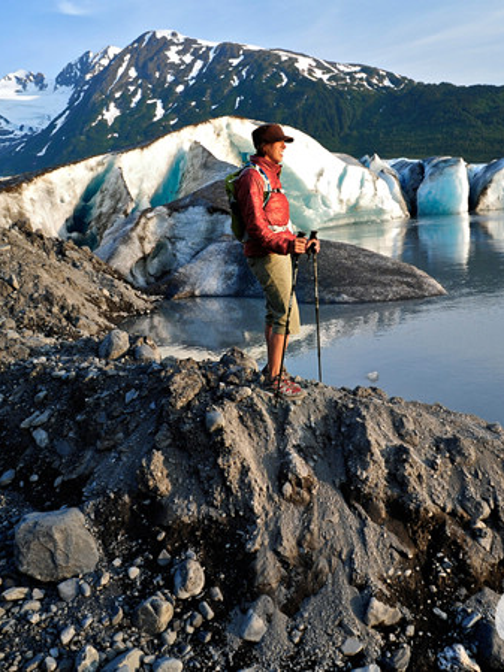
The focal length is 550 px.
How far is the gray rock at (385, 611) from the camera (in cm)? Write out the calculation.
Edges: (365, 615), (402, 615)
Real size: about 20.0 cm
Size in the image = 402 - 365 = 37 px
Distance from the camera = focal length * real size / size in the image = 550 * 20.0 / 37 = 297.3 cm
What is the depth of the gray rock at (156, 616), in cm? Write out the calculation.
Edges: (154, 595), (154, 635)
Real size: about 20.8 cm
Size in the image = 635 - 595 = 40 px
Distance from the camera = focal length * real size / size in the image = 550 * 20.8 / 40 = 286.0 cm
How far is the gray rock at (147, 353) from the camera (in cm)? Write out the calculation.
Edges: (134, 352), (160, 353)
Real size: about 25.8 cm
Size in the image = sqrt((160 - 134)^2 + (353 - 352)^2) = 26 px
Distance from the camera = focal length * real size / size in the image = 550 * 25.8 / 26 = 545.8 cm
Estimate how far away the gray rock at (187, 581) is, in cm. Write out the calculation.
Edges: (189, 558), (189, 598)
Real size: about 22.0 cm
Size in the image = 598 - 558 = 40 px
Distance from the camera = focal length * real size / size in the image = 550 * 22.0 / 40 = 302.5 cm
